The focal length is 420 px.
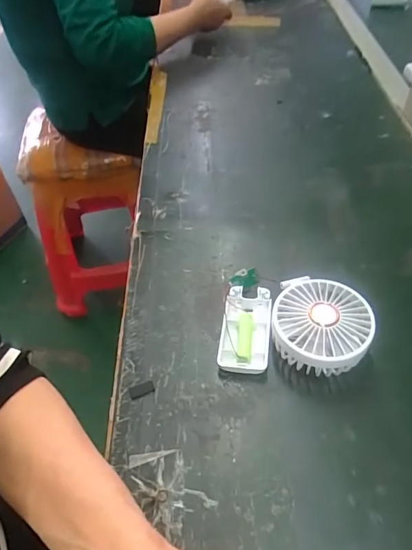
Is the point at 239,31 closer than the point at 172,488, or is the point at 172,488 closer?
the point at 172,488

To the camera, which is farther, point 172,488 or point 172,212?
point 172,212

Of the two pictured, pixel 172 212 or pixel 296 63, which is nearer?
pixel 172 212

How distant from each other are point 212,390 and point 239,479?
0.256 feet

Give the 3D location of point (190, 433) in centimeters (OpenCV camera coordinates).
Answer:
(-1.3, 13.3, 35.0)

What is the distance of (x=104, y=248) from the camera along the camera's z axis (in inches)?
63.13

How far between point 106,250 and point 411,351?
1.351 metres

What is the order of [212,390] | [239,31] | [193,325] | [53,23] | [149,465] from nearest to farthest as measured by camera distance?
[149,465] < [212,390] < [193,325] < [53,23] < [239,31]

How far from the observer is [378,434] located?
0.345 meters

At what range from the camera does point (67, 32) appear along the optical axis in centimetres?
74.8

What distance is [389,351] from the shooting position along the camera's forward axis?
1.290 ft

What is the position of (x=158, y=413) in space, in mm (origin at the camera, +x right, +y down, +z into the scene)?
(-41, 121, 365)

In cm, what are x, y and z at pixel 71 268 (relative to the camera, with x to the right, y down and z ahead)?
(-38.7, -1.7, 121.8)

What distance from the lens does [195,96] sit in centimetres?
77.3

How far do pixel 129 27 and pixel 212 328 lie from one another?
2.019ft

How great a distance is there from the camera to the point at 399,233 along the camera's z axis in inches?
19.60

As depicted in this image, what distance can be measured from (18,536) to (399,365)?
1.140ft

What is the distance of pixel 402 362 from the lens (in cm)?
38.7

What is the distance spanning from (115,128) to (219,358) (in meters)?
0.723

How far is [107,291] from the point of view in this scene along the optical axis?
130.0cm

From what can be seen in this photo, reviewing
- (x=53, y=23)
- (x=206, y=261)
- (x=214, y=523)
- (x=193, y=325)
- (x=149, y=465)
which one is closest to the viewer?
(x=214, y=523)

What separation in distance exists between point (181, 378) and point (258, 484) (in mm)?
112

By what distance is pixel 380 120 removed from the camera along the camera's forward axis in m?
0.676
